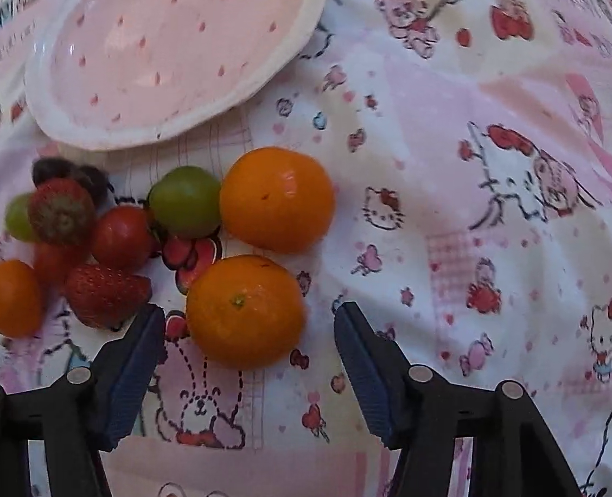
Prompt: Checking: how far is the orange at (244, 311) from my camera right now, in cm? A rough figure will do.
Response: ~11 centimetres.

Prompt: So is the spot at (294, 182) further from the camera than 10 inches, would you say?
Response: No.

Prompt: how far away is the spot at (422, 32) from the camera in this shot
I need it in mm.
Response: ~147 millimetres.

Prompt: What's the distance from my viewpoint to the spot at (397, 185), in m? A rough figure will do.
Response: ~0.13 metres.

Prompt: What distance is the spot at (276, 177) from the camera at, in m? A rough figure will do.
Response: ~0.11 metres.

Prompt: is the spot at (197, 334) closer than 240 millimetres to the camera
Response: Yes.

